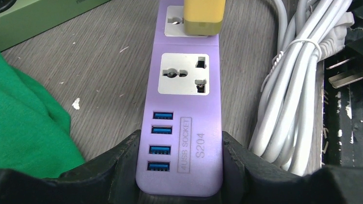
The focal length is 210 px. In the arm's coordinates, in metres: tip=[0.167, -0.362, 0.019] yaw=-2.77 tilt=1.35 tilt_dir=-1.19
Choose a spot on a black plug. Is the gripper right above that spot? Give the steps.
Black plug: at (360, 66)
Going straight down, the gripper lands at: (179, 135)
Error right in the picture ≈ 0.132 m
Error up in the picture ≈ 0.044 m
Picture right, in the arm's axes = (cos(yaw), sin(yaw)) = (cos(-2.77), sin(-2.77)) = (-0.932, -0.363)
Picture up, in the arm's axes = (-sin(yaw), cos(yaw)) = (0.363, -0.932)
Move = error right · picture right + error up · picture up = 0.132 · (-0.932, -0.363) + 0.044 · (0.363, -0.932) = (-0.107, -0.089) m
New position = tip + move = (0.167, -0.362) + (-0.107, -0.089) = (0.060, -0.451) m
Distance to move = √((-0.107)² + (-0.089)²) = 0.139 m
Lined up (within 0.02 m)? 0.139 ≥ 0.02, so no
